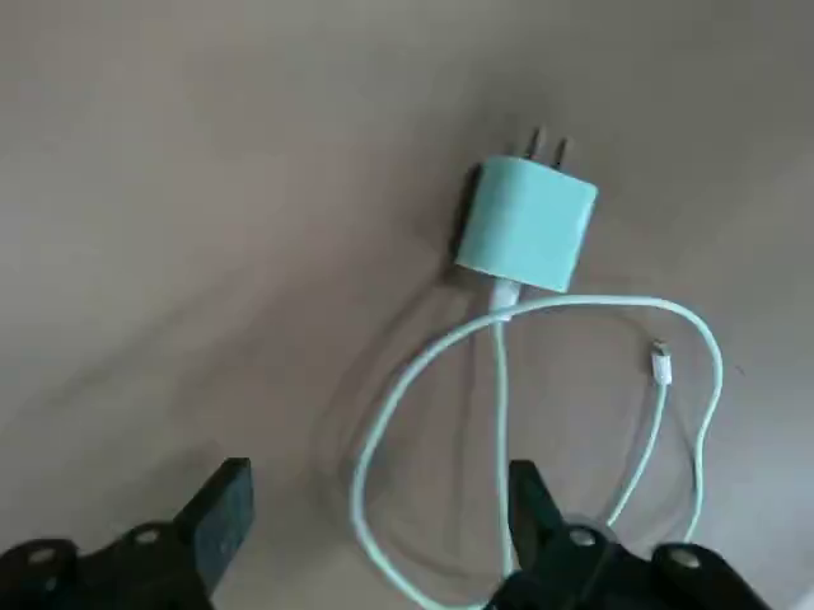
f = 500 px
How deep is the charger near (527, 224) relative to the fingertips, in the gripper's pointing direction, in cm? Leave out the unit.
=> 3.1
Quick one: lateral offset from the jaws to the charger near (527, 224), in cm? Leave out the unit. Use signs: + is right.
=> +5.0
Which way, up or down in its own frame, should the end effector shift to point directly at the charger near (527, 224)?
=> up
